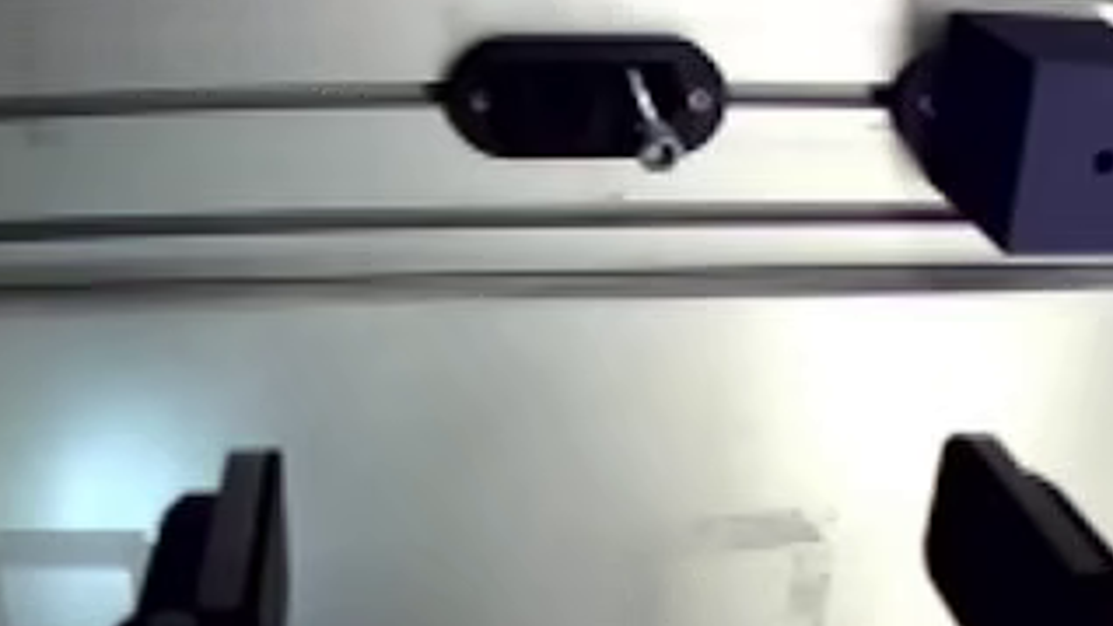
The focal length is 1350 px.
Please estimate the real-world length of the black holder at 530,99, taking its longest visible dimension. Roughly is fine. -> 11 centimetres
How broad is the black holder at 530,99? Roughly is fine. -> 4 centimetres
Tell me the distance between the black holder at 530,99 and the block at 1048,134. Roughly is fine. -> 19 centimetres
